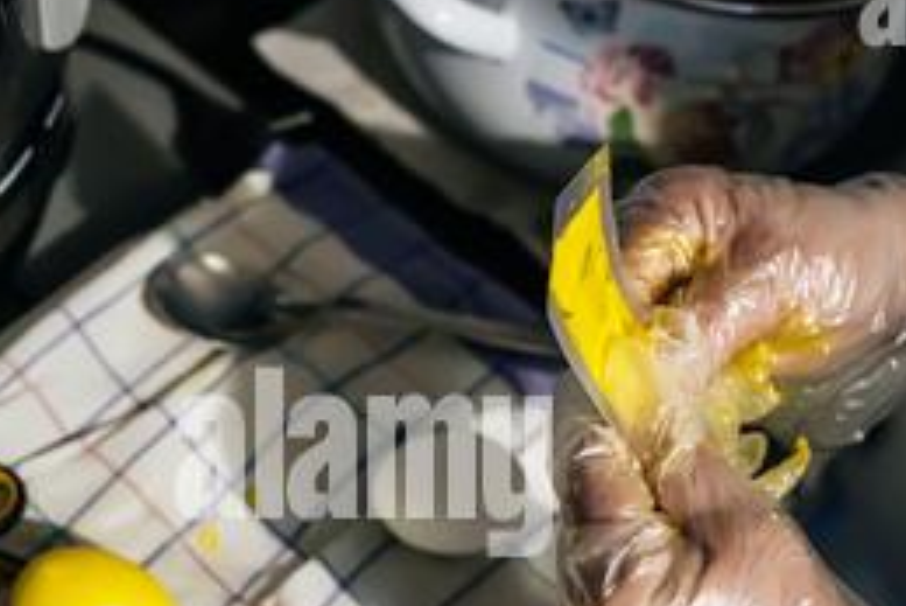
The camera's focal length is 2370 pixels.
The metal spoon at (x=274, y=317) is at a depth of 879 mm.
